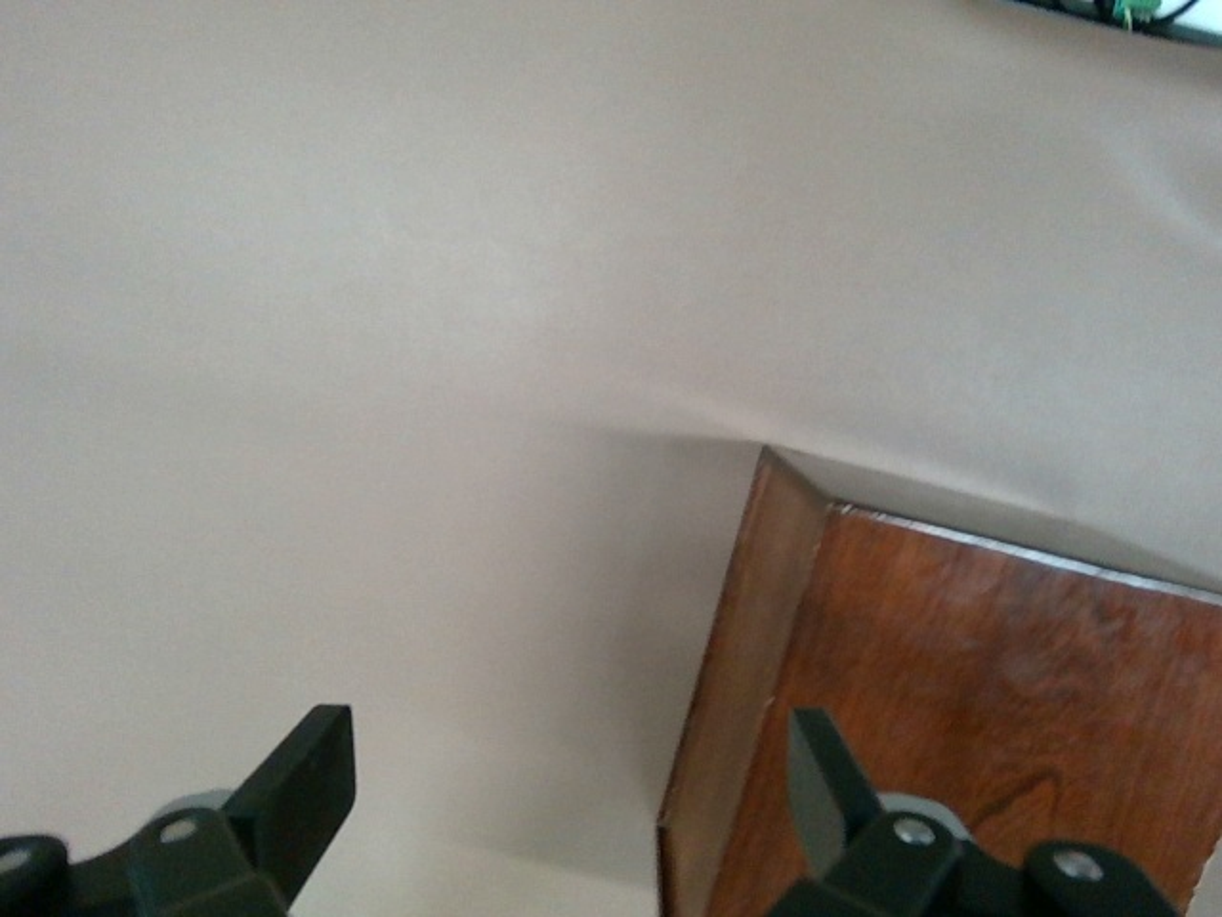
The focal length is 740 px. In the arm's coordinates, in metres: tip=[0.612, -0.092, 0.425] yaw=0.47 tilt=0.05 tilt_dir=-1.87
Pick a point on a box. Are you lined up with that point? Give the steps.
Box: at (993, 725)
Where the gripper would land: (623, 478)
Gap right in the image ≈ 0.203 m
Gap up in the image ≈ -0.106 m
Image right, in the arm's axes = (cos(yaw), sin(yaw)) = (cos(0.47), sin(0.47)) = (0.892, 0.453)
Image up, in the arm's axes = (-sin(yaw), cos(yaw)) = (-0.453, 0.892)
Move = gap right · image right + gap up · image up = 0.203 · (0.892, 0.453) + (-0.106) · (-0.453, 0.892) = (0.229, -0.003) m
Goal = tip + move = (0.612, -0.092) + (0.229, -0.003) = (0.841, -0.095) m
Distance to move = √(0.229² + (-0.003)²) = 0.229 m
Lined up (within 0.02 m)? 0.229 ≥ 0.02, so no
